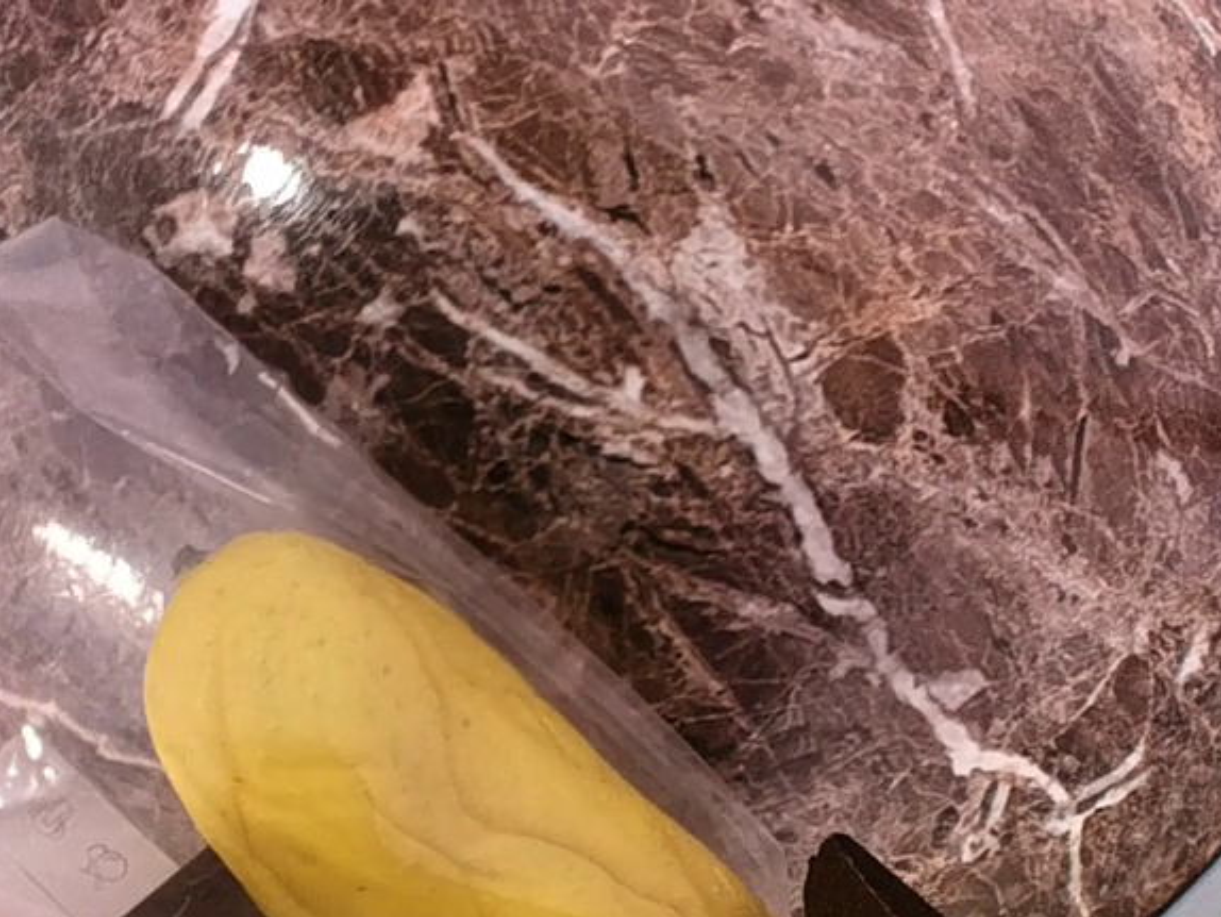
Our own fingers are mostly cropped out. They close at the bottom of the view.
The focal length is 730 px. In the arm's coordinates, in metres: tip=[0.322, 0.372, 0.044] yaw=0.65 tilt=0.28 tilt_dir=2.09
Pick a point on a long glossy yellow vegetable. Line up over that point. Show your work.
Long glossy yellow vegetable: at (400, 803)
Spot straight below the gripper: (538, 882)
Error right in the image ≈ -0.015 m
Error up in the image ≈ 0.023 m
Image right, in the arm's axes = (cos(yaw), sin(yaw)) = (cos(0.65), sin(0.65)) = (0.796, 0.605)
Image up, in the arm's axes = (-sin(yaw), cos(yaw)) = (-0.605, 0.796)
Move = error right · image right + error up · image up = -0.015 · (0.796, 0.605) + 0.023 · (-0.605, 0.796) = (-0.026, 0.009) m
Goal = tip + move = (0.322, 0.372) + (-0.026, 0.009) = (0.296, 0.381) m
Length of the move = √((-0.026)² + 0.009²) = 0.028 m
Lined up to begin with (within 0.02 m)? 0.028 ≥ 0.02, so no
